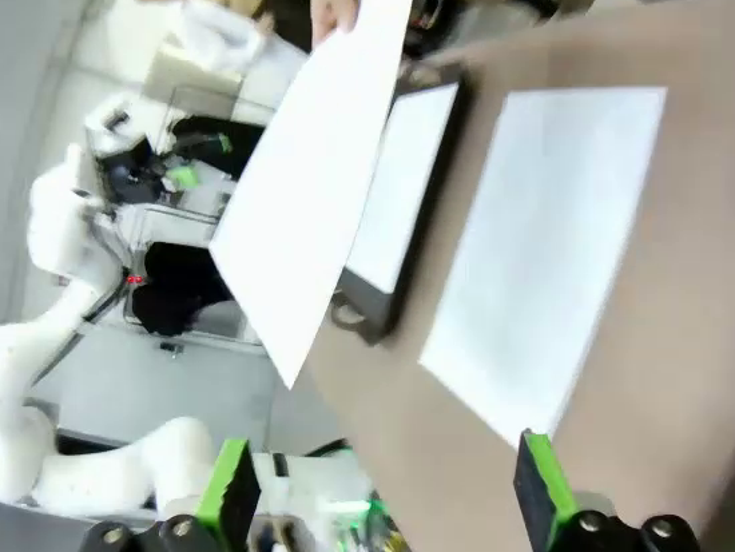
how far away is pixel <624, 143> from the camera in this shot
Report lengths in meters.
0.335 meters.

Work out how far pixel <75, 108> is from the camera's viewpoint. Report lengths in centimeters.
362.6 centimeters.

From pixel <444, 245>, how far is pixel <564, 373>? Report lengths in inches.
9.5 inches.

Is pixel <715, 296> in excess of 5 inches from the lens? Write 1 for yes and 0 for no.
1

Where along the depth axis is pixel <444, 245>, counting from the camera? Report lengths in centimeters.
55.1 centimeters.

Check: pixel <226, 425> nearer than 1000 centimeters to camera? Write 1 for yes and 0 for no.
1

